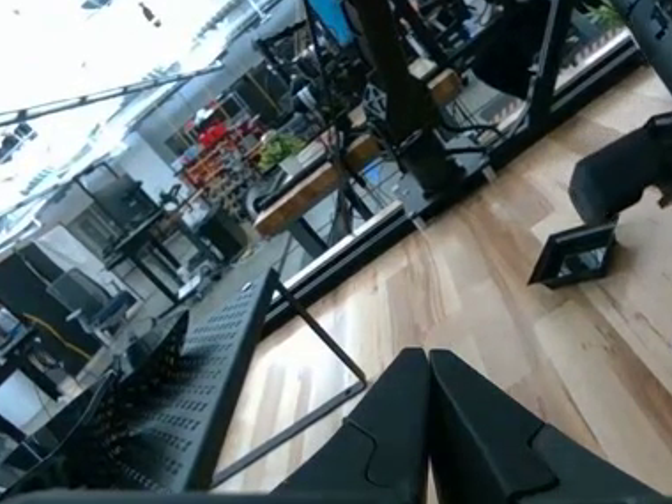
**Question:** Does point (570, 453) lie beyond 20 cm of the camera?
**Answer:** No.

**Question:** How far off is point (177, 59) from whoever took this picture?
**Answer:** About 475 cm.

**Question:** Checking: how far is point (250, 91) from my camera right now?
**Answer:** About 482 cm.

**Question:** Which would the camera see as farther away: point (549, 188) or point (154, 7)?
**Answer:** Point (154, 7).

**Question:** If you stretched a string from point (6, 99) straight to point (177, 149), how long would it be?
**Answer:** About 125 cm.

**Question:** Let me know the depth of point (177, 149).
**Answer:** About 490 cm.

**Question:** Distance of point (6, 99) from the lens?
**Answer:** About 453 cm.

